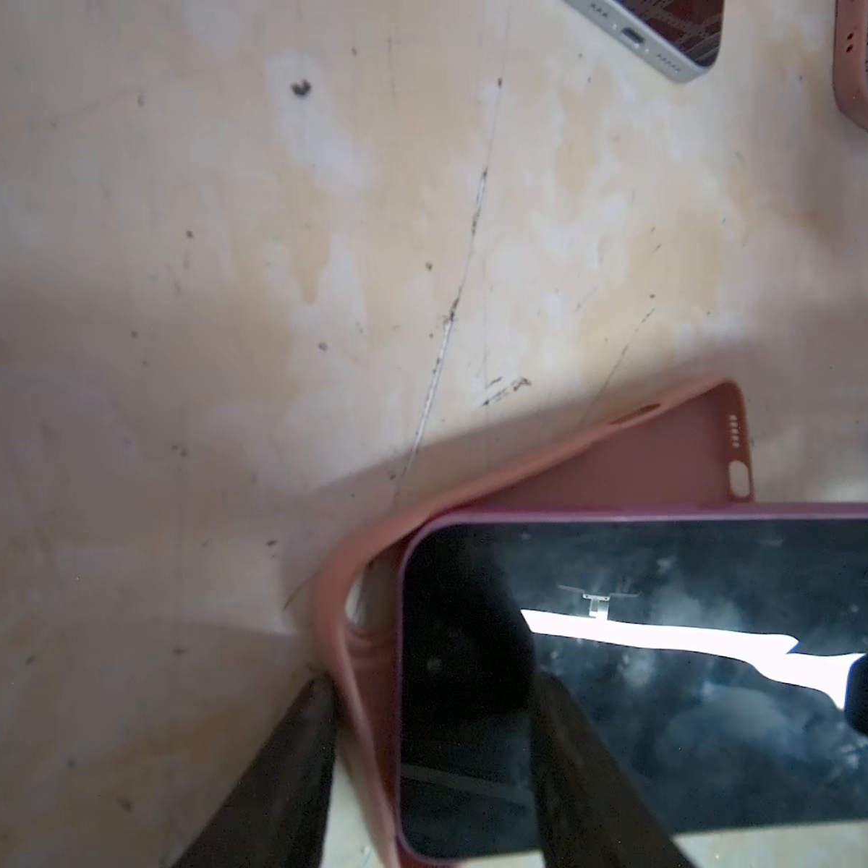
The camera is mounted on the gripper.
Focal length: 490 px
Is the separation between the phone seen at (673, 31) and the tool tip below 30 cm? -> Yep
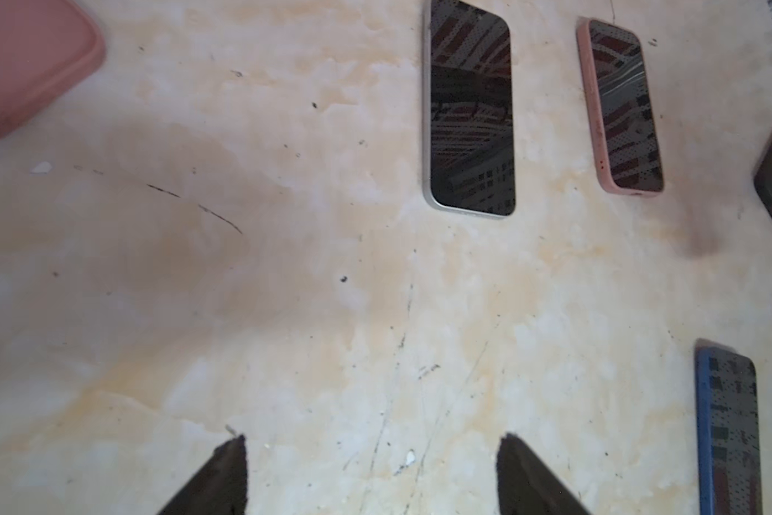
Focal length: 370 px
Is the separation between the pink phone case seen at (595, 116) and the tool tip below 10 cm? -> Nope
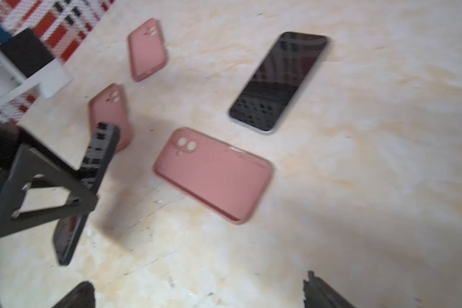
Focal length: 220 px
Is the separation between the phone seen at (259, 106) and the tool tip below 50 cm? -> Yep
